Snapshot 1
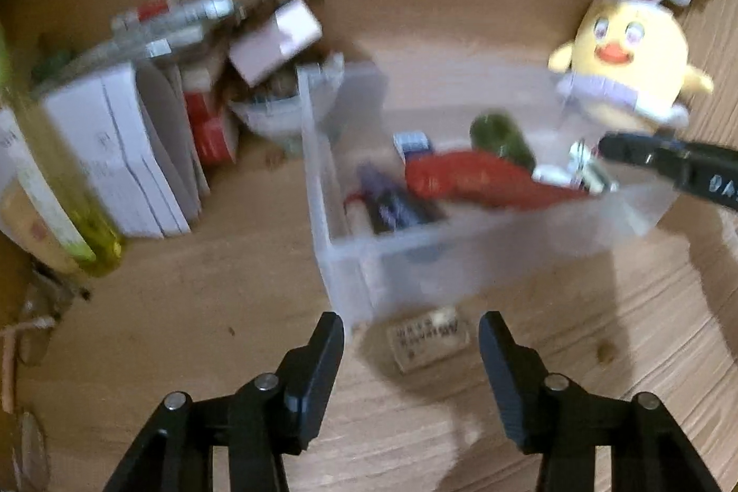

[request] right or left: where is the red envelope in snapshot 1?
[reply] Right.
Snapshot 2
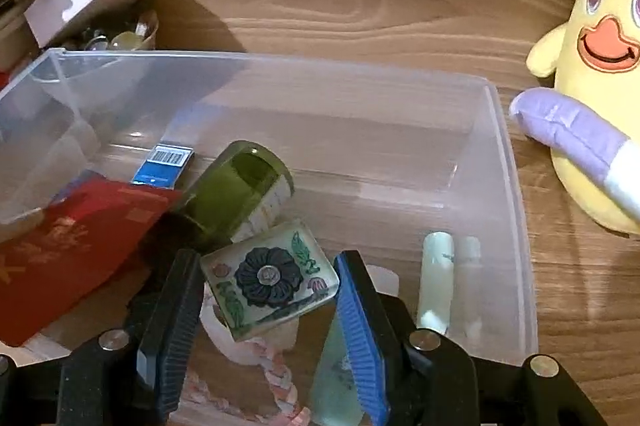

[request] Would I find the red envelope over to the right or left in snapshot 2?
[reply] Left.
